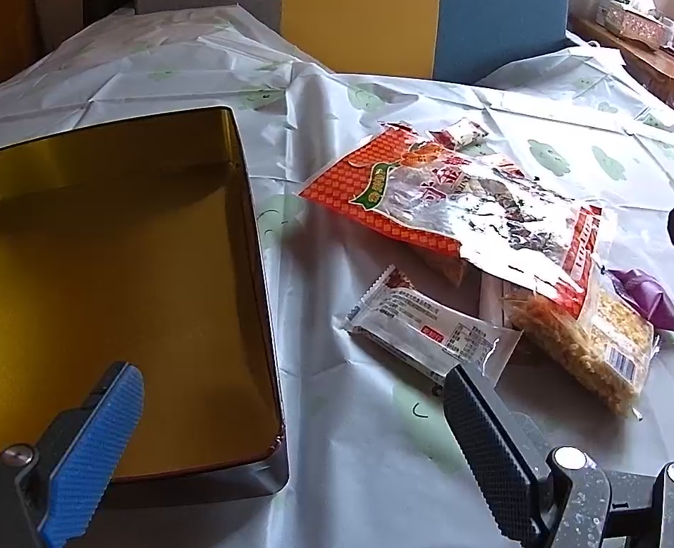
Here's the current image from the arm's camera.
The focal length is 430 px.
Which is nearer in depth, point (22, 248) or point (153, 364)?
point (153, 364)
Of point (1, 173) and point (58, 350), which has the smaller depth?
point (58, 350)
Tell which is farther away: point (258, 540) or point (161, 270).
point (161, 270)
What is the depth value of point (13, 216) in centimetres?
28.3
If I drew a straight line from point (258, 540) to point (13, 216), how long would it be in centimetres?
31.0
